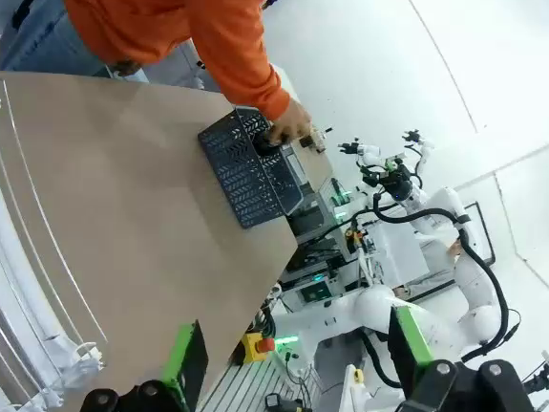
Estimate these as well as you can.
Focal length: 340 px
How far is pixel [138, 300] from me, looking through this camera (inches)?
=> Maybe 19.0 inches.
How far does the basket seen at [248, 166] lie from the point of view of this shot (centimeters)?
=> It's roughly 83.8 centimeters from the lens.
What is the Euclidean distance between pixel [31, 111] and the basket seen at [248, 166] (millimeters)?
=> About 521 millimeters.
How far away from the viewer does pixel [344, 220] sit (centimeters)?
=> Around 255.1 centimeters.
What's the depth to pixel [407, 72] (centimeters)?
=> Somewhere near 367.5 centimeters.
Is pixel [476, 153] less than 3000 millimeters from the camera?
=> No.
